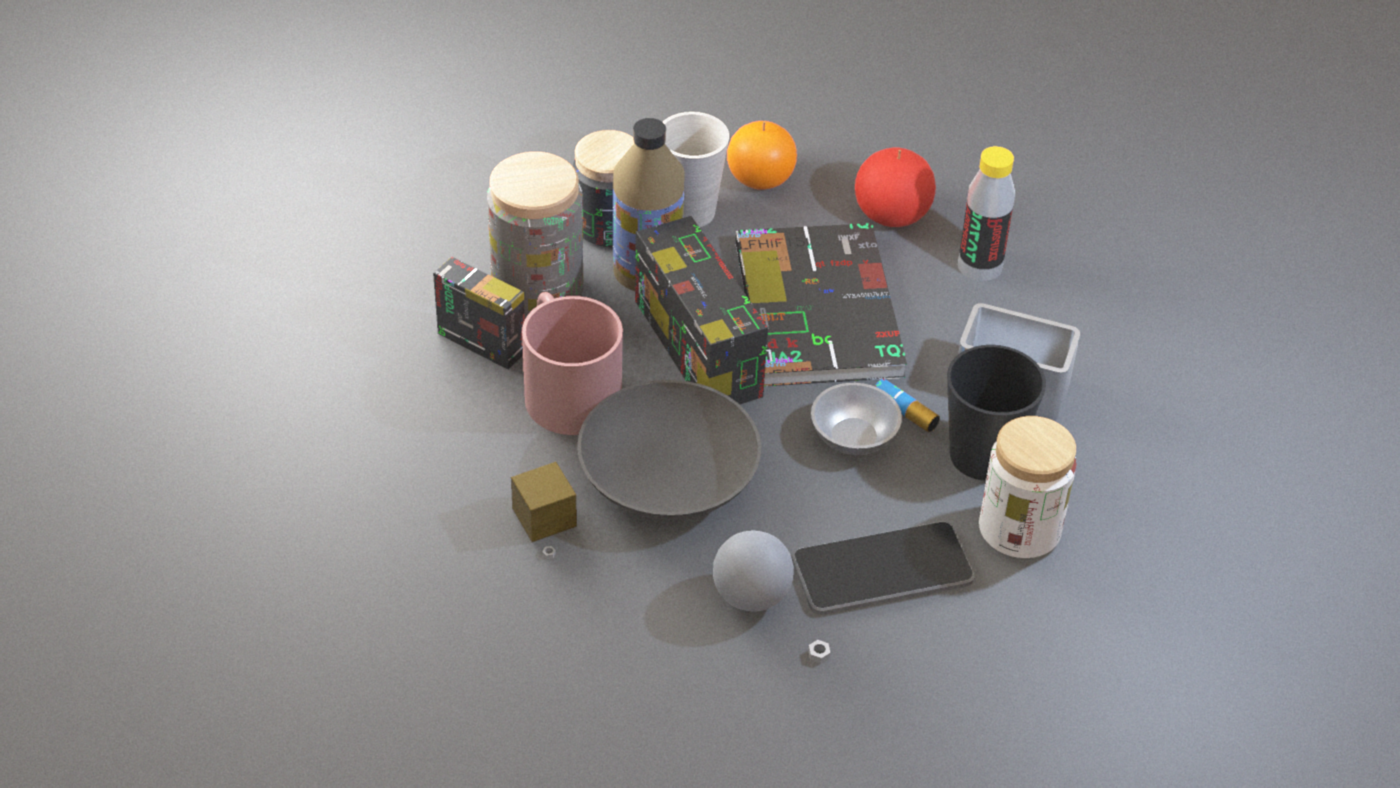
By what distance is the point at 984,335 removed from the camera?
207.2 centimetres

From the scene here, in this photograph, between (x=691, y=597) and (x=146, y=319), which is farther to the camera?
(x=146, y=319)

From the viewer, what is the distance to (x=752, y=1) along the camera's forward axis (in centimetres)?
246.9

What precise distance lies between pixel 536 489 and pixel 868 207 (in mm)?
486

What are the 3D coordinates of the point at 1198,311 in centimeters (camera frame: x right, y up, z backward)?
(47.4, 7.8, -214.5)

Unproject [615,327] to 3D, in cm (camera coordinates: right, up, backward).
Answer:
(-7.5, 5.9, -199.8)

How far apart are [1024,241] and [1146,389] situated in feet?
0.722

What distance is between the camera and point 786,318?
6.879 ft

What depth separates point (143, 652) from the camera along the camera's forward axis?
1828mm

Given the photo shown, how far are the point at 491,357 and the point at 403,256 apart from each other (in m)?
0.169

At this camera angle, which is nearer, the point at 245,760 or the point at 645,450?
the point at 245,760

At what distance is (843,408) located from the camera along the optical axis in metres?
2.029

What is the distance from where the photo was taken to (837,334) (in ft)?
6.836

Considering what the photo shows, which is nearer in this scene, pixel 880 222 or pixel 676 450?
pixel 676 450

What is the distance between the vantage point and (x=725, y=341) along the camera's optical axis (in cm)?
197.3

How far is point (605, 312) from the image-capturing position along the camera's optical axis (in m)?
2.003

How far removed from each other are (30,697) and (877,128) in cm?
102.8
